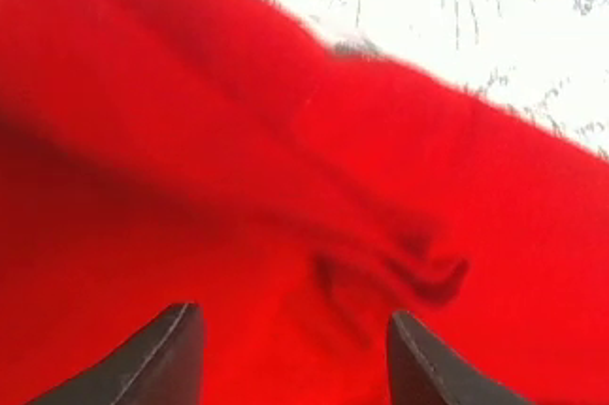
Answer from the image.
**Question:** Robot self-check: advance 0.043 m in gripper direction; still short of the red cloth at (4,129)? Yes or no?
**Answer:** no

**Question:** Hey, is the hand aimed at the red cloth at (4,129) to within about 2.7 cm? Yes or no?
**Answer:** no

